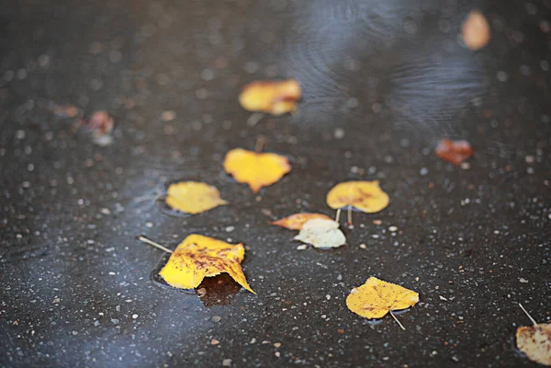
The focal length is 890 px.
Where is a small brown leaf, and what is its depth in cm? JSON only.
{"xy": [476, 30], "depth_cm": 87.7}
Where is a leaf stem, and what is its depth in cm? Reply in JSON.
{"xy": [153, 244], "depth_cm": 64.3}
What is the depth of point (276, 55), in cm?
86.5
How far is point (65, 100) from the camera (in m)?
0.801
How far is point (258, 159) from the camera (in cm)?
72.5
